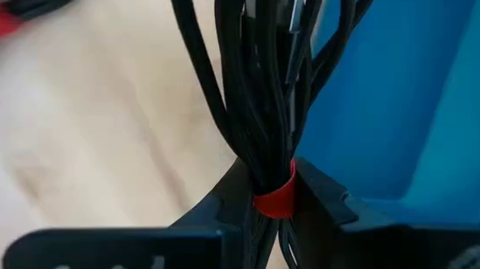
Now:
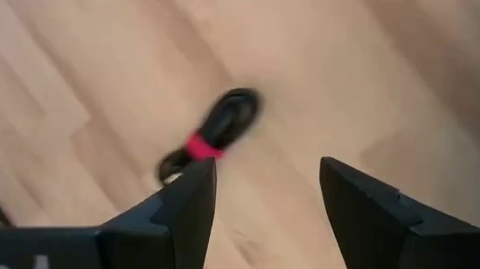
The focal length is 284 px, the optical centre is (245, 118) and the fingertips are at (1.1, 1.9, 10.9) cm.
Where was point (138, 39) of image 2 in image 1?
out of view
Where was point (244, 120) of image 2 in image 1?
out of view
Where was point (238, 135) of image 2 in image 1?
[53, 11]
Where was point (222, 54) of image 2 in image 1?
out of view
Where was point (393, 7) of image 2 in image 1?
out of view
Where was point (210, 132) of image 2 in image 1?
out of view
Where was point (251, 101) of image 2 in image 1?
out of view
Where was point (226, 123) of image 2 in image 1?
out of view
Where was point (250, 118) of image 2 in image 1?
out of view
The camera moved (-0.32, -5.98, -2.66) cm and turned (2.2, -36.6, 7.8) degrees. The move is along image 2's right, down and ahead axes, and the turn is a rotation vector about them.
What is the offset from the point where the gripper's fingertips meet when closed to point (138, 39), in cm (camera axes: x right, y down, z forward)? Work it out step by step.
In image 1: out of view, so can't triangulate
Estimated depth ≈ 25.1 cm
Right of the camera = (x - centre x) * depth / focal length = (138 - 245) * 25.1 / 284 = -9.5 cm
Down from the camera = (y - centre y) * depth / focal length = (39 - 118) * 25.1 / 284 = -7.0 cm
From the fingertips = (right, down, depth) - fingertips = (-9.5, -7.0, 25.1) - (1.1, 1.9, 10.9) = (-10.6, -8.9, 14.2) cm
Would closing now pinch that exact spot? no
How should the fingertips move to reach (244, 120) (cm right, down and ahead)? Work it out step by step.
In image 1: out of view, so can't triangulate
Estimated depth ≈ 22.3 cm
Right of the camera = (x - centre x) * depth / focal length = (244 - 245) * 22.3 / 284 = -0.1 cm
Down from the camera = (y - centre y) * depth / focal length = (120 - 118) * 22.3 / 284 = 0.2 cm
From the fingertips = (right, down, depth) - fingertips = (-0.1, 0.2, 22.3) - (1.1, 1.9, 10.9) = (-1.2, -1.7, 11.4) cm
Would closing now pinch that exact spot? no
